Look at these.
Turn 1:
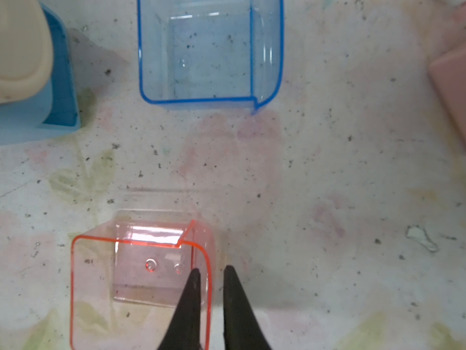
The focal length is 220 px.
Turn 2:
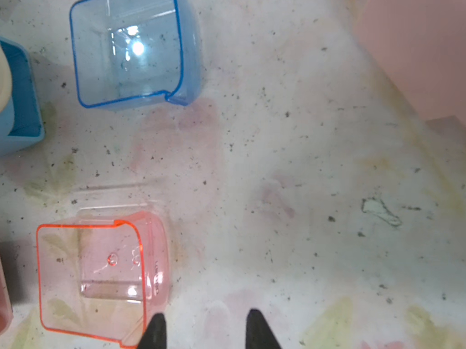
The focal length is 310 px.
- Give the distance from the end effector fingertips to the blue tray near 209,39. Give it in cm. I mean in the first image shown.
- 10.9 centimeters
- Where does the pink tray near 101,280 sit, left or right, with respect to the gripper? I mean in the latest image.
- left
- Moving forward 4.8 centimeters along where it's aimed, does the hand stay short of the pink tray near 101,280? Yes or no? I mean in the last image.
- yes
